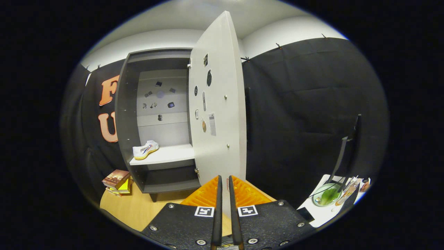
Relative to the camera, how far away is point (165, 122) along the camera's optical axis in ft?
2.209

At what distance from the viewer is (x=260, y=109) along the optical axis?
1.138 metres

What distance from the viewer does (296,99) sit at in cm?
79.2

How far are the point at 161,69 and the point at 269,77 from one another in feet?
3.179

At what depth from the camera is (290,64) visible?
0.743 m

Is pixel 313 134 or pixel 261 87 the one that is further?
pixel 261 87

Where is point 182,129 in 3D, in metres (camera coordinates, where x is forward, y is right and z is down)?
(0.729, -0.289, -0.001)

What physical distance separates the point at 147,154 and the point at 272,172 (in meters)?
1.121

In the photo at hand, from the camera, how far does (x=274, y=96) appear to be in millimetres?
968

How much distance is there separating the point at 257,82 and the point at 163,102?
37.77 inches

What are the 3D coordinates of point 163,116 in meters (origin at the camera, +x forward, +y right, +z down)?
(0.665, -0.397, -0.097)

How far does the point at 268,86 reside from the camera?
1.009m

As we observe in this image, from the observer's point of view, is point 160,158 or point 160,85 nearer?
point 160,158

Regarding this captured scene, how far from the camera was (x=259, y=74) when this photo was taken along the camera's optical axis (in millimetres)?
1069

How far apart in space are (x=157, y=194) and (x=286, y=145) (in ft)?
3.563

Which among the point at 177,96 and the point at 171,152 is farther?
the point at 177,96

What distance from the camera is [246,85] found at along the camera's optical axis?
1.232 meters
